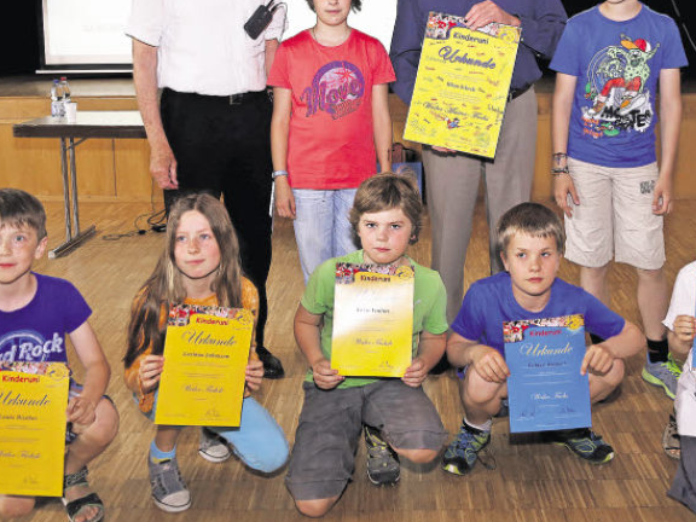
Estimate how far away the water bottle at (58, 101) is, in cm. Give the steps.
Edges: (59, 78), (59, 118)
Physical size ≈ 20.2 cm
Size in the image = 118 - 78 = 40 px
Focal length ≈ 930 px
Distance = focal length · physical size / size in the image = 930 · 20.2 / 40 = 469.6 cm
